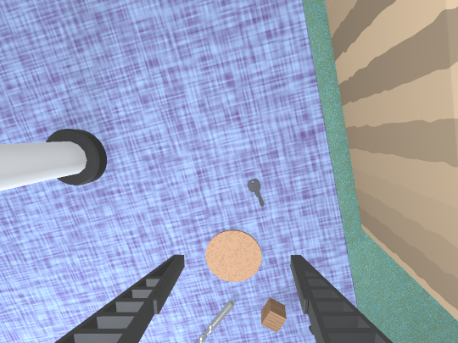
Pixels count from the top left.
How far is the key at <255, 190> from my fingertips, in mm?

238 millimeters

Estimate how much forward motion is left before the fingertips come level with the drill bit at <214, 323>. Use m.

0.234 meters

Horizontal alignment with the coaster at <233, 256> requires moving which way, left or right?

left

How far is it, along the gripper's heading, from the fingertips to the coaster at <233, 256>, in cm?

24.0 centimeters

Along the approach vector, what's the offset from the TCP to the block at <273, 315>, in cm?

21.0 centimeters

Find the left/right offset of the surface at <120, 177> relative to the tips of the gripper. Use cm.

21.4 centimeters left

